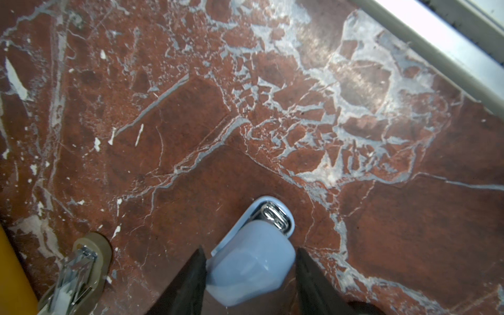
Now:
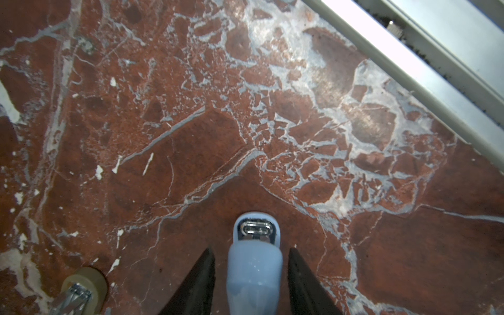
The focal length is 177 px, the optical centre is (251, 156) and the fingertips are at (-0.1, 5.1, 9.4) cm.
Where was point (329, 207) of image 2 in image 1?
[316, 176]
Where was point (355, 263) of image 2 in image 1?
[345, 235]
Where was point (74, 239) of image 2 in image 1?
[81, 207]
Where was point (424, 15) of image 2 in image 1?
out of view
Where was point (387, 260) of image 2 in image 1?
[379, 233]
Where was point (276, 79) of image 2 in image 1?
[258, 40]
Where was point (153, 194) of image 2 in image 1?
[146, 164]
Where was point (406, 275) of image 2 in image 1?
[401, 248]
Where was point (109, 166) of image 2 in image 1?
[105, 137]
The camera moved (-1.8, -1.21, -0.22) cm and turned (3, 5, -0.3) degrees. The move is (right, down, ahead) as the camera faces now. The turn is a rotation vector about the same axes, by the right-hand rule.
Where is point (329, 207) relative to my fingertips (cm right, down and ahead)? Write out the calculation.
In image 1: (316, 176)
Lens distortion: small
Corrected for the turn = (316, 176) rotated by (-3, -5, 0.3) degrees = (299, 185)
Parallax in x = 299 - 329 = -30 px
Pixels from centre = 299 - 251 = 48 px
Depth = (focal length × move right - pixels from centre × move ahead) / parallax = (177 × (-1.8) - 48 × (-0.22)) / (-30) = (-318.6 - (-10.56)) / (-30) = -308.04 / (-30) = 10.3 cm
Right of the camera ≈ 4.5 cm
Down from the camera ≈ 2.8 cm
Offset = (right, down, depth) - fingertips = (4.5, 2.8, 10.3) - (-0.1, 5.1, 9.4) = (4.6, -2.3, 0.9) cm
Between the fingers? no
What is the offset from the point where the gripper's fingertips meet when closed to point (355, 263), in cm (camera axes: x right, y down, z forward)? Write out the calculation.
In image 1: (345, 235)
Lens distortion: small
Corrected for the turn = (345, 235) rotated by (-3, -5, 0.3) degrees = (328, 243)
Parallax in x = 328 - 355 = -27 px
Pixels from centre = 328 - 251 = 77 px
Depth = (focal length × move right - pixels from centre × move ahead) / parallax = (177 × (-1.8) - 77 × (-0.22)) / (-27) = (-318.6 - (-16.94)) / (-27) = -301.66 / (-27) = 11.2 cm
Right of the camera ≈ 6.6 cm
Down from the camera ≈ 6.3 cm
Offset = (right, down, depth) - fingertips = (6.6, 6.3, 11.2) - (-0.1, 5.1, 9.4) = (6.7, 1.2, 1.8) cm
Between the fingers? no
